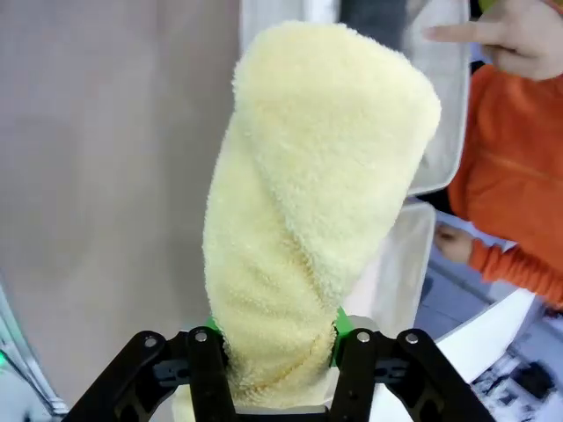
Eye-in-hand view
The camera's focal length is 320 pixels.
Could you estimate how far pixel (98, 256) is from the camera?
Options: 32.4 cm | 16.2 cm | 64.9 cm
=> 32.4 cm
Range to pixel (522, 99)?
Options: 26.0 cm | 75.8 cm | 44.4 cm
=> 44.4 cm
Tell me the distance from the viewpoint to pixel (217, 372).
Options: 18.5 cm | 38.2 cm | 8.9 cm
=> 8.9 cm
